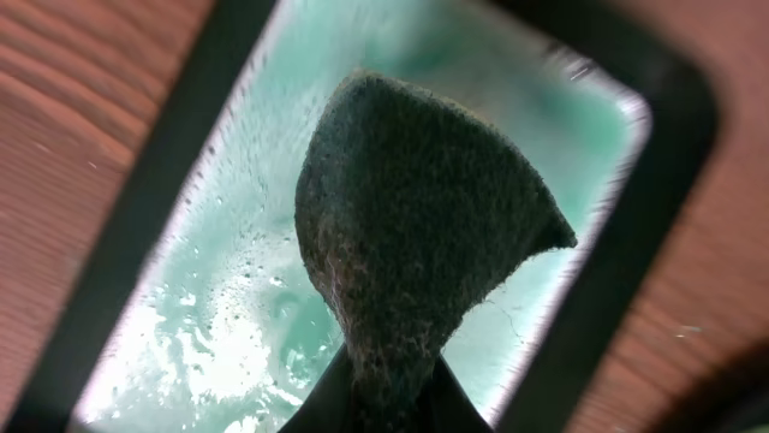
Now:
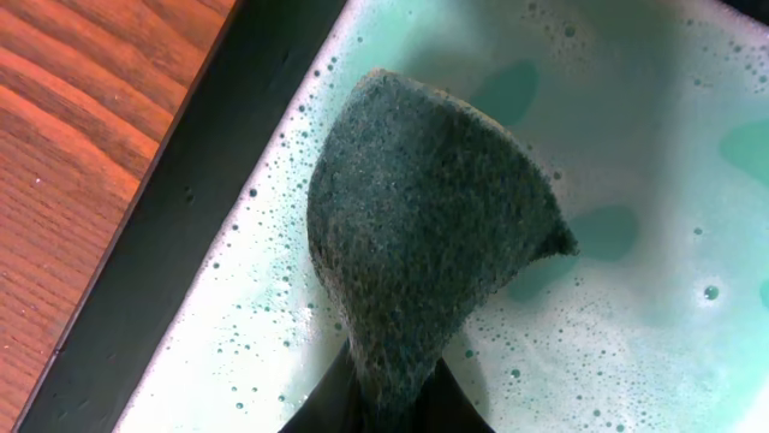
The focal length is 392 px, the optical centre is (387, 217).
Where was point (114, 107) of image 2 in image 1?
[102, 92]
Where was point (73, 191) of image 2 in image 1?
[73, 156]
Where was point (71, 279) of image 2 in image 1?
[74, 221]
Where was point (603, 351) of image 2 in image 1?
hidden
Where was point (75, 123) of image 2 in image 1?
[71, 104]
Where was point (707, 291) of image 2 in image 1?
hidden
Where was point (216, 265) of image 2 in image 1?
[190, 204]
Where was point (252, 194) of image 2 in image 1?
[214, 153]
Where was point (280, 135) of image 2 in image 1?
[232, 112]
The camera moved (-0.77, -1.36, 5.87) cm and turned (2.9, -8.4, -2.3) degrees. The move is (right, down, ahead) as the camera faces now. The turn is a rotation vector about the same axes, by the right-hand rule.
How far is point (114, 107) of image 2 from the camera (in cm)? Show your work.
Match in image 1: (102, 92)
Lens distortion: small
Corrected for the turn = (102, 92) rotated by (-2.9, 8.4, 2.3) degrees = (189, 114)
Disparity in x = 189 - 114 = 75 px
Pixels from centre = 189 - 387 = -198 px
Depth = (focal length * move right - pixels from centre * move ahead) / disparity = (392 * (-0.77) - (-198) * 5.87) / 75 = (-301.84 - (-1162.26)) / 75 = 860.42 / 75 = 11.5 cm
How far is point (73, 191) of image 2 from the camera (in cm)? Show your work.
Match in image 1: (73, 156)
Lens distortion: small
Corrected for the turn = (73, 156) rotated by (-2.9, 8.4, 2.3) degrees = (162, 171)
Disparity in x = 162 - 73 = 89 px
Pixels from centre = 162 - 387 = -225 px
Depth = (focal length * move right - pixels from centre * move ahead) / disparity = (392 * (-0.77) - (-225) * 5.87) / 89 = (-301.84 - (-1320.75)) / 89 = 1018.91 / 89 = 11.4 cm
